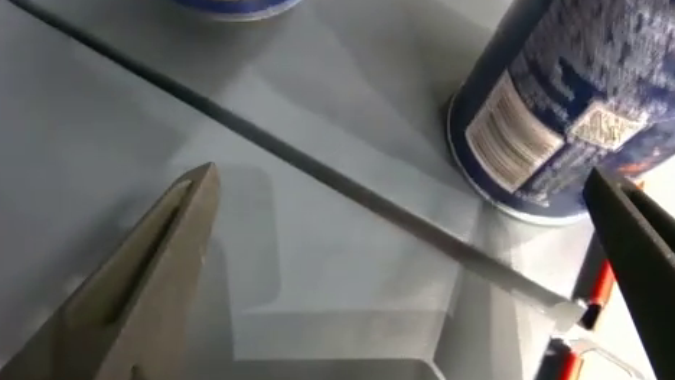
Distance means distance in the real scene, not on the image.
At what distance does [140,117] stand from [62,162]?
2.6cm

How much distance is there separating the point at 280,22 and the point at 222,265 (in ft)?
0.304

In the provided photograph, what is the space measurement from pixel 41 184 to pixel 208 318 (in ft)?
0.215

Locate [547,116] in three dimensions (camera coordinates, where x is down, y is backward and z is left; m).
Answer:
(-0.018, -0.116, -0.052)

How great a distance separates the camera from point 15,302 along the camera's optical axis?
0.440 ft

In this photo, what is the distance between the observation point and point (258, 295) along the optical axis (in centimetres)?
13.9

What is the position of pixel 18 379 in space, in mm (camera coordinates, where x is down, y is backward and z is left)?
(27, -70, 45)

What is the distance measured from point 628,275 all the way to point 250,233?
0.333 ft

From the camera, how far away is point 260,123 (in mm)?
162

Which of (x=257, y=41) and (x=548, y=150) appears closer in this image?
(x=548, y=150)

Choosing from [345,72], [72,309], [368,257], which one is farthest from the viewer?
[345,72]

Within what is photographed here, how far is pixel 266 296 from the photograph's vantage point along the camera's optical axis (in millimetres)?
139

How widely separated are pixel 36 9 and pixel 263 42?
0.078 metres

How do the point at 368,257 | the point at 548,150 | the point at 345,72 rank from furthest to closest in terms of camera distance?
1. the point at 345,72
2. the point at 368,257
3. the point at 548,150

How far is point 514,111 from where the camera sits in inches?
4.96

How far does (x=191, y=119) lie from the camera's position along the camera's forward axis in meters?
0.161

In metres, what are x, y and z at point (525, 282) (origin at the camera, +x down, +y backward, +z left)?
(0.030, -0.147, -0.060)

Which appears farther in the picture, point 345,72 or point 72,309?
point 345,72

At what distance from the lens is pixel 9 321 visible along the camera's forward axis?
0.132 metres

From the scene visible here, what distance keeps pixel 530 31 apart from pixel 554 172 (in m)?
0.040

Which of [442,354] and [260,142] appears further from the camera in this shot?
[260,142]

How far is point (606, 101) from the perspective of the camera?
10.2 centimetres

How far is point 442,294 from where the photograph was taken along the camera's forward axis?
0.142m
